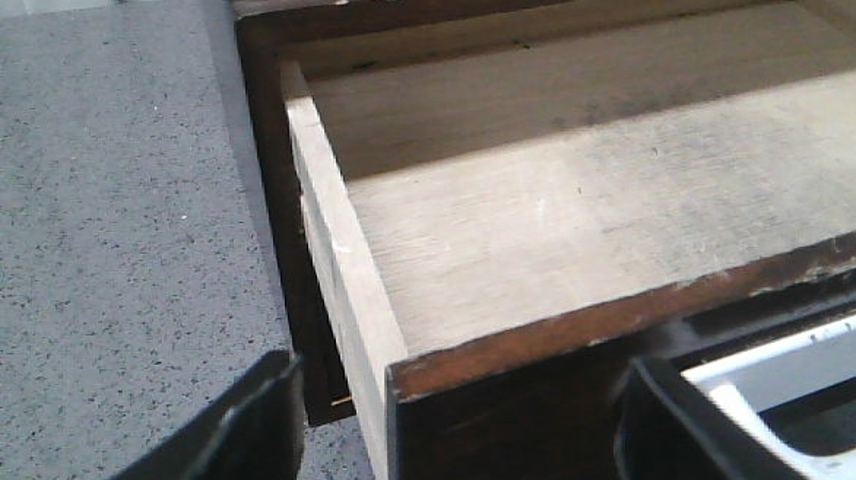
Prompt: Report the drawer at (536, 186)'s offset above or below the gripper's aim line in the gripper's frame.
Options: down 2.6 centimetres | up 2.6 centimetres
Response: down 2.6 centimetres

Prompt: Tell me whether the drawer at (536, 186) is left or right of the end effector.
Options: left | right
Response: right

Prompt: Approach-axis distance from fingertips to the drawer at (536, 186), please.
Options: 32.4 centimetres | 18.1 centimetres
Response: 18.1 centimetres

